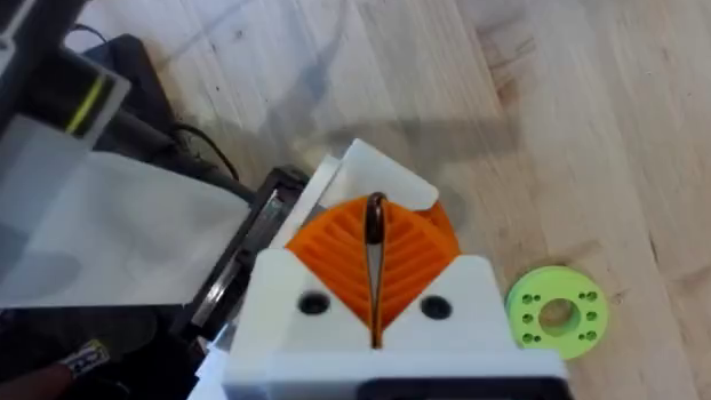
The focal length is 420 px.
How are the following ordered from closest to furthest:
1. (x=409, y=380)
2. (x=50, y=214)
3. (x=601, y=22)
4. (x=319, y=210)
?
(x=409, y=380)
(x=50, y=214)
(x=319, y=210)
(x=601, y=22)

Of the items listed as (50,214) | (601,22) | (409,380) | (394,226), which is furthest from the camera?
(601,22)

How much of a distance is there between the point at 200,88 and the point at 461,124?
24.5 cm

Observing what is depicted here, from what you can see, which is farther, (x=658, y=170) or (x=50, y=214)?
(x=658, y=170)

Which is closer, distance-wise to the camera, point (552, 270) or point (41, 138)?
point (41, 138)

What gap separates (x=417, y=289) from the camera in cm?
12.9

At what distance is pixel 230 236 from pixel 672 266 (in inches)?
15.88

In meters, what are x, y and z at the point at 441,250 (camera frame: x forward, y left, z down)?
(0.144, -0.030, 0.018)

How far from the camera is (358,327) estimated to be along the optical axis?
111 millimetres

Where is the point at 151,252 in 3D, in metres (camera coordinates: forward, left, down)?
(0.164, 0.079, 0.020)

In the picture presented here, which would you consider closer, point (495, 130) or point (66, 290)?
point (66, 290)

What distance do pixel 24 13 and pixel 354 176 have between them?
6.06 inches

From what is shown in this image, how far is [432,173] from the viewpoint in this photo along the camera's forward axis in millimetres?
388

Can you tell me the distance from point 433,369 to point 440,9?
343mm

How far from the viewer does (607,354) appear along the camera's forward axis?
0.406 meters

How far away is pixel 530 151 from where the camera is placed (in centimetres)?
37.7

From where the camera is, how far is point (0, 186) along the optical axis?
4.28 inches

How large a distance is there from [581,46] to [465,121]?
0.382 ft

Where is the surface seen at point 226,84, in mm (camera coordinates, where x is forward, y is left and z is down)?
(391, 120, -109)

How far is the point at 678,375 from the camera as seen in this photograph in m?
0.404

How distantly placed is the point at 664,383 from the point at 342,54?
44.4 centimetres

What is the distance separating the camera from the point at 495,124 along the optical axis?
375 mm

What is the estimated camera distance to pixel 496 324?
0.367 ft
